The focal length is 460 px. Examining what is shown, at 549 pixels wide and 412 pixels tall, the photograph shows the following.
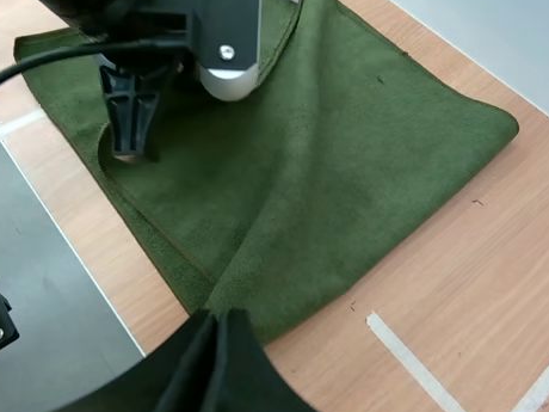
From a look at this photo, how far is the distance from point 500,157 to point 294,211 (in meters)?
0.23

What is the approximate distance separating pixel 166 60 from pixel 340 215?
0.19 metres

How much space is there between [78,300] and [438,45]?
37.65 inches

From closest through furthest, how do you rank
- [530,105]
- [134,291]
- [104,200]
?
[134,291], [104,200], [530,105]

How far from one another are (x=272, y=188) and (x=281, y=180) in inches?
1.26

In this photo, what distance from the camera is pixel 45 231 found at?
3.848ft

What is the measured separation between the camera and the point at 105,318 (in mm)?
1074

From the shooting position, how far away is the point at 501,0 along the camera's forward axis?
449 mm

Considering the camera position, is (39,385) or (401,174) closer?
(401,174)

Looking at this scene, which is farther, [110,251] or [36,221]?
[36,221]

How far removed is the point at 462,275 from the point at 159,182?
259 millimetres

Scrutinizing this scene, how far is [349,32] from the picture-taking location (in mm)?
510

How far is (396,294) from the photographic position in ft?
1.18

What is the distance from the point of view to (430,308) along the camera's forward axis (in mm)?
355

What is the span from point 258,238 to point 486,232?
0.20 meters

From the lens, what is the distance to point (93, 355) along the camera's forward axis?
3.383 ft

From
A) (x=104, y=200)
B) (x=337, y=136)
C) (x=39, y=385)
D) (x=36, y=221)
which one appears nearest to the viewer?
(x=104, y=200)

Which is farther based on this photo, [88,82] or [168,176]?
[88,82]

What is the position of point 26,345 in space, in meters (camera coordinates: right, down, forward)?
(-0.556, 0.314, 1.033)

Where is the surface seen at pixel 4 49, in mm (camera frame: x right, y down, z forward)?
(-273, -158, 462)

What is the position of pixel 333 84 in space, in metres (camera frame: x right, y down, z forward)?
(0.059, -0.123, 0.465)

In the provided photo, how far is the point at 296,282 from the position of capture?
34.8cm

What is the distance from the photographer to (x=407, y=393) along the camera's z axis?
1.053ft
